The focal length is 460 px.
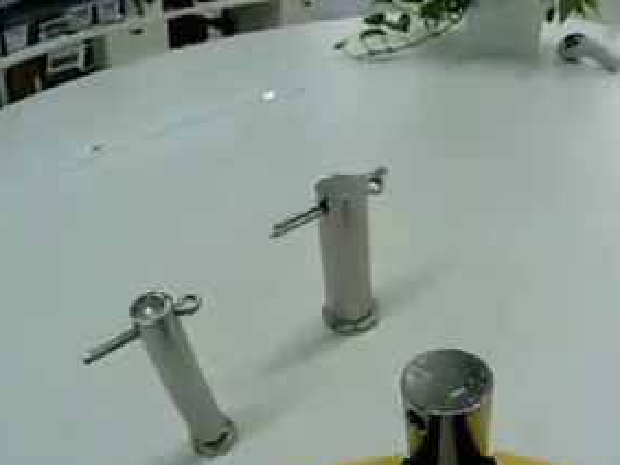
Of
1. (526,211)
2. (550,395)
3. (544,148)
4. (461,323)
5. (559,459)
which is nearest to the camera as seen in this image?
(559,459)

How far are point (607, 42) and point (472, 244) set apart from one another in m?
1.122

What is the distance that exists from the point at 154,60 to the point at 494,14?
674 mm

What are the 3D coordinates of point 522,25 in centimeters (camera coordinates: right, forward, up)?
(33.4, 66.5, 35.7)

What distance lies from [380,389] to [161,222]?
0.634ft

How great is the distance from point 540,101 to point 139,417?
50.3cm

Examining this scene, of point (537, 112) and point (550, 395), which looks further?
point (537, 112)

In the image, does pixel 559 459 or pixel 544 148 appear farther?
pixel 544 148

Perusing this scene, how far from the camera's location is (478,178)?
1.023 ft

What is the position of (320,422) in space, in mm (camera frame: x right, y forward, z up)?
(1, 159, -68)

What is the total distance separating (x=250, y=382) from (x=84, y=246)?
17.3 centimetres

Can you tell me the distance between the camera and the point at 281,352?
0.629 ft

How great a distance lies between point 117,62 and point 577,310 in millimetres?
2915

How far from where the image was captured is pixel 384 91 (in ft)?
1.714

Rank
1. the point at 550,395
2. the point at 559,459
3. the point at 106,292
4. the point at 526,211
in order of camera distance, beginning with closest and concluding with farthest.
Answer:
1. the point at 559,459
2. the point at 550,395
3. the point at 106,292
4. the point at 526,211

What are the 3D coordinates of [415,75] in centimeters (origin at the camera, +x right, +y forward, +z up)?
(13.1, 58.2, 21.0)

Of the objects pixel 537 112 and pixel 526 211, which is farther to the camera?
pixel 537 112

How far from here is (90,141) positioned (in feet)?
1.557

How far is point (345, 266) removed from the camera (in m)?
0.183

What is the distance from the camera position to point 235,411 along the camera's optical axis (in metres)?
0.167

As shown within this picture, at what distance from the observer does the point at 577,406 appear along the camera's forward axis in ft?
0.474

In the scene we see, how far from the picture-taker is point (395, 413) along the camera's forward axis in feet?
0.518

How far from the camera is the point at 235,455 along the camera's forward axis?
0.151m
